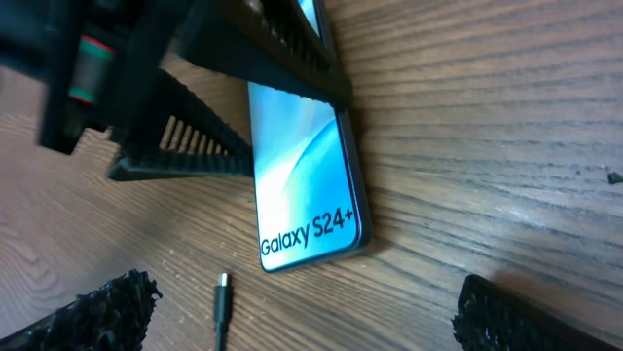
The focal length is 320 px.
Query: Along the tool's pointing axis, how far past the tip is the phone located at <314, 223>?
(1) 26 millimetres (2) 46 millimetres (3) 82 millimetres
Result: 2
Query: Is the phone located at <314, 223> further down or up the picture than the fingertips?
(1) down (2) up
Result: 2
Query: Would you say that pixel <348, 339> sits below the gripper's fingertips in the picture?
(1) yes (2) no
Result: 1
